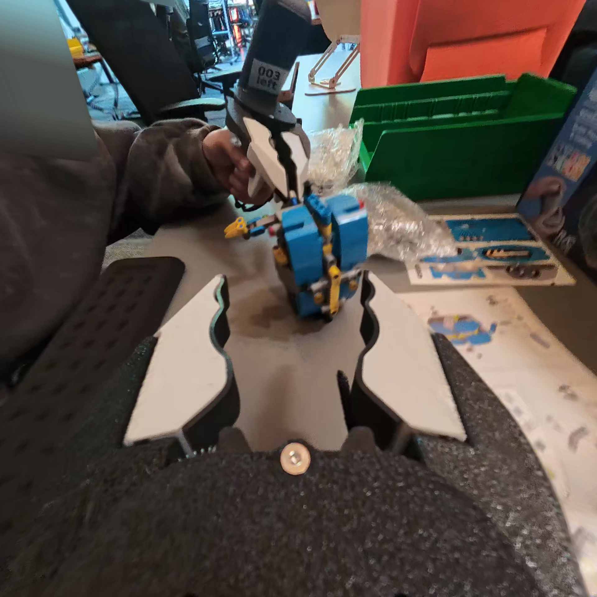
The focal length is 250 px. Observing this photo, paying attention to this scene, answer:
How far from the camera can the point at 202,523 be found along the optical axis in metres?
0.043

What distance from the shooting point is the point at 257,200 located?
332 millimetres

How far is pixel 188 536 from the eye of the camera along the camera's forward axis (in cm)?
4.2

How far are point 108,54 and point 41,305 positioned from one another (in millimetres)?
1005

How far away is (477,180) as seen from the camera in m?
0.363

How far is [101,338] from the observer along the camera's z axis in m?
0.245

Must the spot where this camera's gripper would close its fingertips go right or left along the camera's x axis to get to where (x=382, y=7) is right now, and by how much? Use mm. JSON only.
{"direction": "right", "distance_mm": 158}

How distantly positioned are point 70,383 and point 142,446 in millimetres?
231

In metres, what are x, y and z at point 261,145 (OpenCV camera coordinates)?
(-0.035, -0.143, 0.235)

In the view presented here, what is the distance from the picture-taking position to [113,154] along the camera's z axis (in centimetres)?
35.3

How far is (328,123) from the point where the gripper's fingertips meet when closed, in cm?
65.1

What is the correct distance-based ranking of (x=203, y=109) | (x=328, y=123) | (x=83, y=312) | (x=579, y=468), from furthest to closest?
(x=203, y=109) → (x=328, y=123) → (x=83, y=312) → (x=579, y=468)

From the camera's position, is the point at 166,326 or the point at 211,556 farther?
the point at 166,326

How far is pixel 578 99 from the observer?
258mm

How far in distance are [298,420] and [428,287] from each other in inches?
7.84

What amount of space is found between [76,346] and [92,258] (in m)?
0.146

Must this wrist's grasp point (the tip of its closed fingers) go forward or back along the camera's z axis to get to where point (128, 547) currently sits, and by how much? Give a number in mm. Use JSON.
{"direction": "back", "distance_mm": 112}

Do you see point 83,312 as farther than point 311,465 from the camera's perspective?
Yes

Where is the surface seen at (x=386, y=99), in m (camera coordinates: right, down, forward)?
(0.158, -0.357, 0.448)

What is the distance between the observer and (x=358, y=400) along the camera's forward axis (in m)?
0.073

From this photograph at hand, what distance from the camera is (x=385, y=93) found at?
0.442m

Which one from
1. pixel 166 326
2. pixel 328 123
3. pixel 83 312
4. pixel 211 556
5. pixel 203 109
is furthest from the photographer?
pixel 203 109

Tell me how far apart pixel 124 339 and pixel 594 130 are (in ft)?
1.649

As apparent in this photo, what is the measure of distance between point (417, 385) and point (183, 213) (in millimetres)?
438

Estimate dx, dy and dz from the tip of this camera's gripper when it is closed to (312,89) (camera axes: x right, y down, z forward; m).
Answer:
(0.047, -0.695, 0.699)

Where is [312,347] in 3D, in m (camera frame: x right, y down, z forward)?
(0.014, 0.048, 0.245)

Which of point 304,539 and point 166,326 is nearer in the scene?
point 304,539
